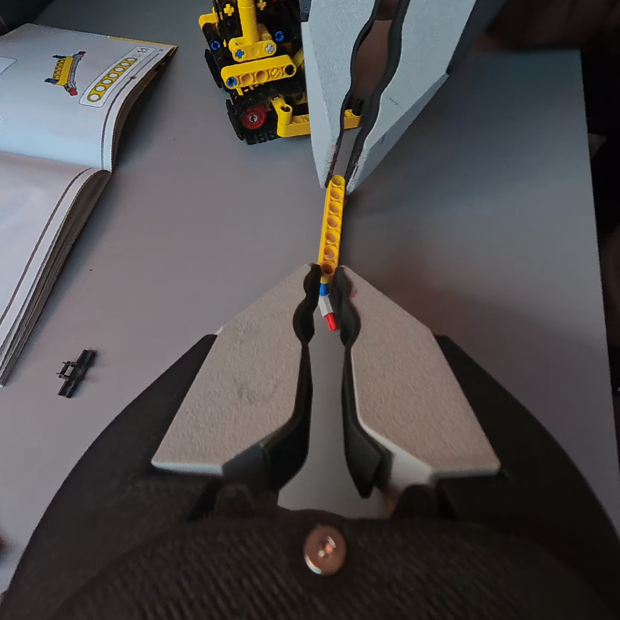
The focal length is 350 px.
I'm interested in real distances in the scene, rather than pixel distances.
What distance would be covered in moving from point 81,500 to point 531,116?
0.987 feet

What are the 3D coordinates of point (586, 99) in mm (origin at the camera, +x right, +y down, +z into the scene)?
(246, -188, 295)

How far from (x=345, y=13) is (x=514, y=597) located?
17.6 cm

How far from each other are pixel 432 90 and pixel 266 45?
3.68 inches

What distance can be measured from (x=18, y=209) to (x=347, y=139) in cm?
18.0

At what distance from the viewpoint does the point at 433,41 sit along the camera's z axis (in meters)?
0.135

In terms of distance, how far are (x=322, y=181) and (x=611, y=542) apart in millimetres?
158

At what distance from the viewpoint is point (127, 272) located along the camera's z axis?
18.3 cm

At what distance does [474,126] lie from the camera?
0.737 feet

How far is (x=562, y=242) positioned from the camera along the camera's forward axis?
0.191 metres

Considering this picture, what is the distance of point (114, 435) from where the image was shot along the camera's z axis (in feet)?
0.238

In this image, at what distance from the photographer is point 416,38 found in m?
0.135

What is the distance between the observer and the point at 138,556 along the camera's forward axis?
0.169 ft

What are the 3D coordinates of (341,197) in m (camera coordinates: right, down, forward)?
(0.015, -0.054, 0.165)

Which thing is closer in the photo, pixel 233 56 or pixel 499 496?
pixel 499 496

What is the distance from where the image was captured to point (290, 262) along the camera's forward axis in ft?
0.611

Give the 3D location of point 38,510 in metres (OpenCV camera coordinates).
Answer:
(-0.103, 0.076, 0.144)

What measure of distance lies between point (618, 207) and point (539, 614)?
19.43 inches

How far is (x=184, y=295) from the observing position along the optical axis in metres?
0.179
